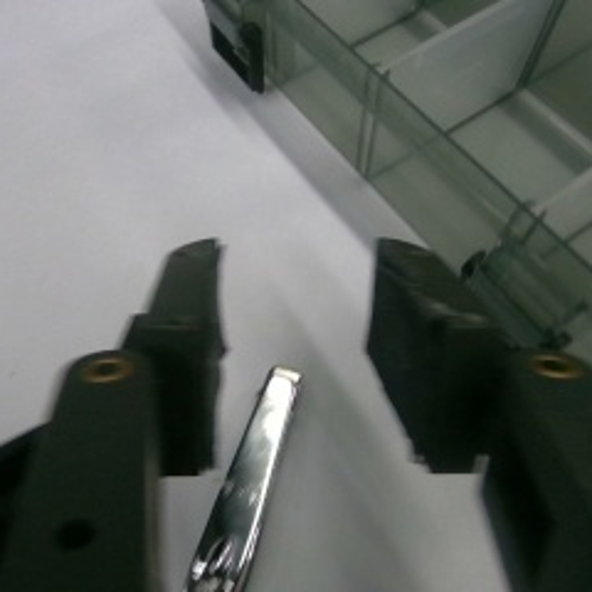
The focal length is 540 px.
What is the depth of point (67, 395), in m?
0.068
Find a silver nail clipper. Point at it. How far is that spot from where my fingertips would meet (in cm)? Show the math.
Where the fingertips would meet: at (300, 337), depth ≈ 11.2 cm
Silver nail clipper: at (220, 563), depth ≈ 11.5 cm
Forward = object depth - fingertip depth = 11.5 - 11.2 = 0.3 cm
Right of the fingertips ≈ -1.7 cm
Down from the fingertips ≈ 4.9 cm
Straight-line distance = sqrt(forward^2 + right^2 + down^2) = sqrt(0.3^2 + (-1.7)^2 + 4.9^2) = 5.2 cm
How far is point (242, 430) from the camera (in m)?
0.133
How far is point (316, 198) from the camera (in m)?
0.161
